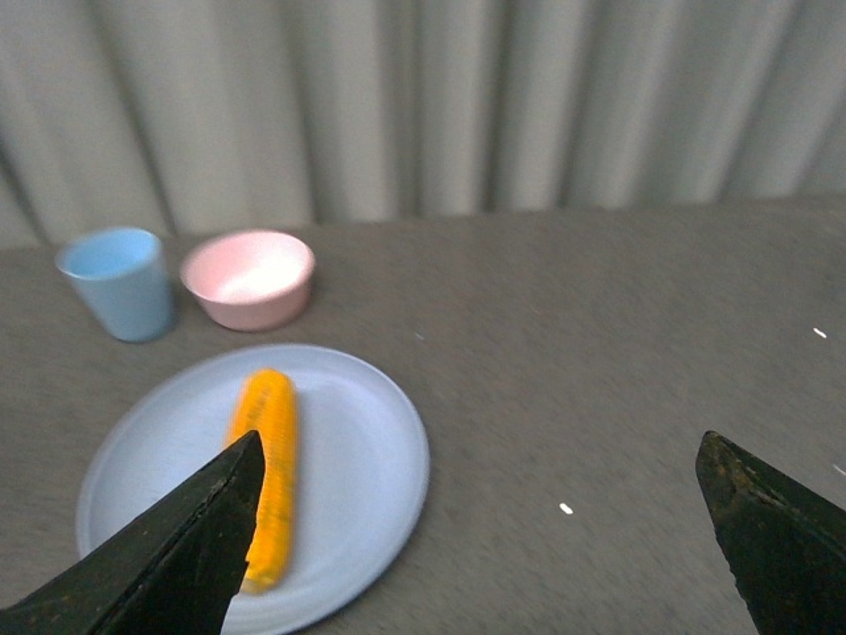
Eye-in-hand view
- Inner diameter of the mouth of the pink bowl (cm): 11.8 cm
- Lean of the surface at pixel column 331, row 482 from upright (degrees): 88 degrees
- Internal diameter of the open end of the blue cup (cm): 7.2 cm
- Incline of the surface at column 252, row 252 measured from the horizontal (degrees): 61 degrees
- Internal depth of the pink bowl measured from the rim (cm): 4.3 cm
